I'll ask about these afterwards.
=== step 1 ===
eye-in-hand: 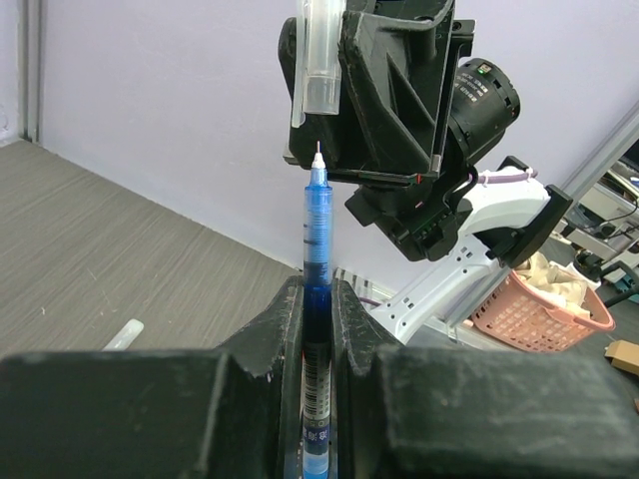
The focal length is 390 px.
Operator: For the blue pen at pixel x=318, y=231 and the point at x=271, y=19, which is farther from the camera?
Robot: The point at x=271, y=19
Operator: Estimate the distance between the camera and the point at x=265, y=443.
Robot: ~6.2cm
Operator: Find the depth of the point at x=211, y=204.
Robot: ~85.8cm
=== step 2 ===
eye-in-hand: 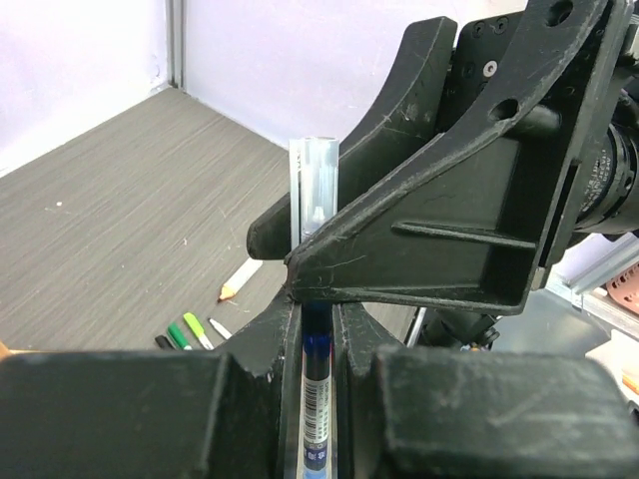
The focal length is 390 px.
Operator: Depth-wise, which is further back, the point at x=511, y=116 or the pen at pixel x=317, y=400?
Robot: The pen at pixel x=317, y=400
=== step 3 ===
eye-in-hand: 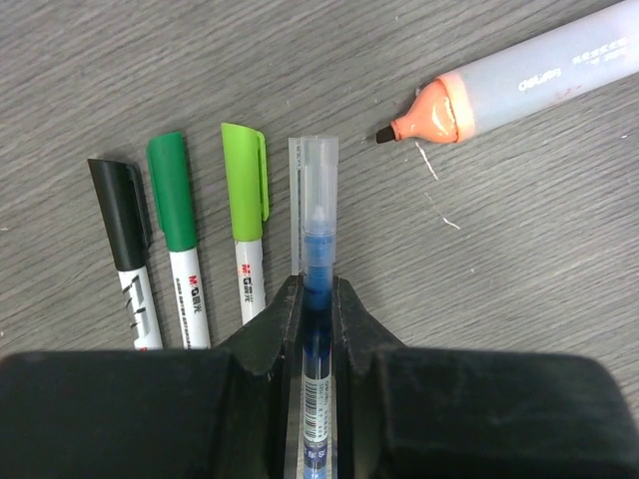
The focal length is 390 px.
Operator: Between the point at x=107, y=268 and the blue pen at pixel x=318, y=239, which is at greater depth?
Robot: The point at x=107, y=268
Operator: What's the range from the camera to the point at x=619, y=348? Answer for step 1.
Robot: ~265.7cm
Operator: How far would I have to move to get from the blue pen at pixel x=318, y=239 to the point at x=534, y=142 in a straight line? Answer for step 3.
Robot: ~9.2cm
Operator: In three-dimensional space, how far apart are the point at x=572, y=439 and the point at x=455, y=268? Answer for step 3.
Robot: ~13.3cm
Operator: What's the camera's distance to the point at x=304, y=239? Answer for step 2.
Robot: ~11.9cm
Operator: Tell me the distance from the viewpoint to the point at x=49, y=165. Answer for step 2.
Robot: ~67.4cm
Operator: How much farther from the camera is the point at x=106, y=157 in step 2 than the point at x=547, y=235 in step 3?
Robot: 56.4cm
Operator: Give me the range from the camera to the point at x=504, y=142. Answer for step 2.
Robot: ~12.2cm
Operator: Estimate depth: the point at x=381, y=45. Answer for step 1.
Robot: ~13.2cm
